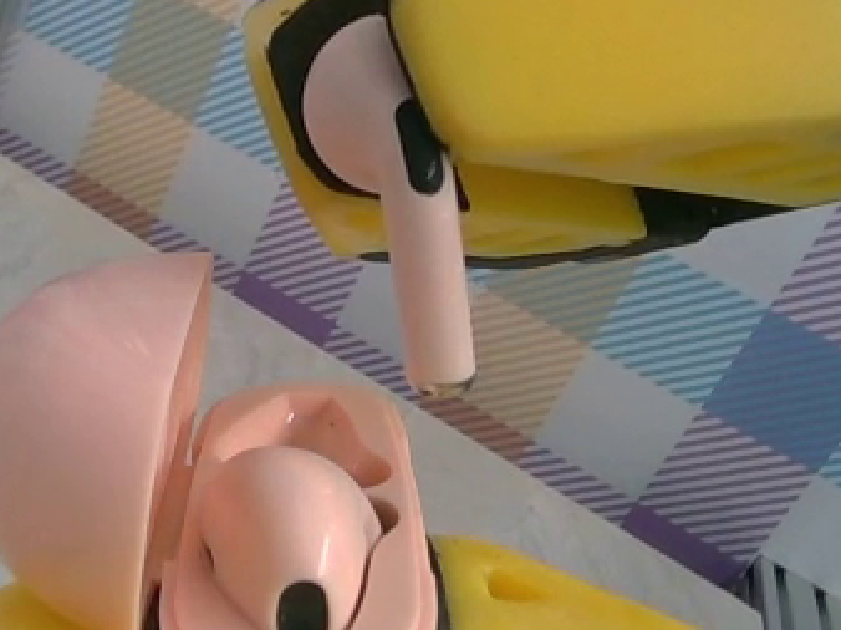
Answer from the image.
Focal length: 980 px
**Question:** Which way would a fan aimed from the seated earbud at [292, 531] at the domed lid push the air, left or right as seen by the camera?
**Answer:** left

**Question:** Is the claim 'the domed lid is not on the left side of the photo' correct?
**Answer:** no

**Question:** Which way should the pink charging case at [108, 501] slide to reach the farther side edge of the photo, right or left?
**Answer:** right

